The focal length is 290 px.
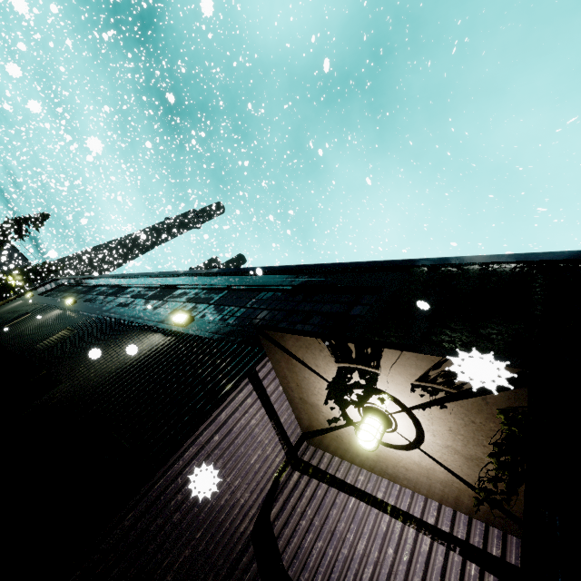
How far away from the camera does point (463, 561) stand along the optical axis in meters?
3.21

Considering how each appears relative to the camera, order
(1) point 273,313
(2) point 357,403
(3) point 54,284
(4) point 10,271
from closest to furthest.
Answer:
(2) point 357,403 → (1) point 273,313 → (3) point 54,284 → (4) point 10,271

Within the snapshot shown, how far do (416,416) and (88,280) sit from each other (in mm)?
18997

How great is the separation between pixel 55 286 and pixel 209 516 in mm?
21347

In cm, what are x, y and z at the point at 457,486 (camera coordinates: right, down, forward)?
(193, 226, 336)

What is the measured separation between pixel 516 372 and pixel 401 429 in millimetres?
1598

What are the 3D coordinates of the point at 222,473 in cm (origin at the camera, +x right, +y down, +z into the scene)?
(-87, 236, 374)

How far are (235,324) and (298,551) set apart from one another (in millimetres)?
3488

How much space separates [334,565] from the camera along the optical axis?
3.54 meters

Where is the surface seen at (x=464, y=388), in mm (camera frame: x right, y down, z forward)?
(1558, 875, 2604)

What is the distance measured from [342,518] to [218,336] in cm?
337

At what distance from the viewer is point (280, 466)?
181 inches

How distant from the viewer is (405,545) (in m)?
3.49

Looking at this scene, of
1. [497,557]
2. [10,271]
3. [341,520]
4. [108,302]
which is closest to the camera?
[497,557]

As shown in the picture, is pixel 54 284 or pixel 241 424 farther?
pixel 54 284

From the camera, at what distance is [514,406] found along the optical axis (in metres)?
2.41

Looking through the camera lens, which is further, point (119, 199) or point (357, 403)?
point (119, 199)

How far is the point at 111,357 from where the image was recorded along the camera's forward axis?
614cm

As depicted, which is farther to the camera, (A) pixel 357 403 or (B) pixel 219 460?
(B) pixel 219 460

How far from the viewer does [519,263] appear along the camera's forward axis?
13.7 feet

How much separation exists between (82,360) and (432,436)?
703 cm

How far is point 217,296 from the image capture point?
777 centimetres

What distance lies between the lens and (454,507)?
361 centimetres
